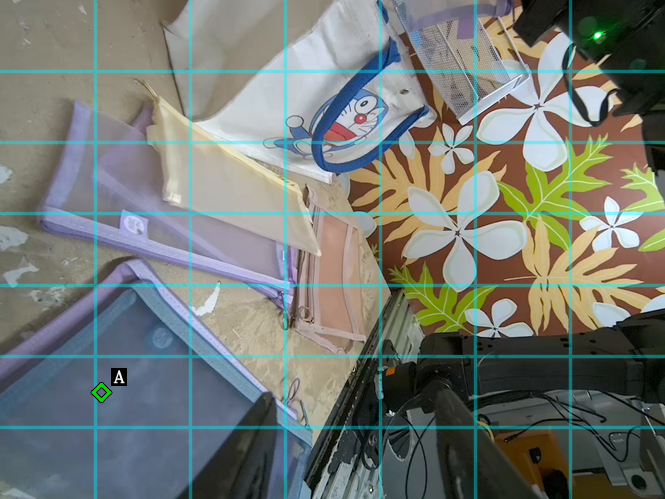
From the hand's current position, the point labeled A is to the left.
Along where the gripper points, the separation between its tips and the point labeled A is 6.6 centimeters.
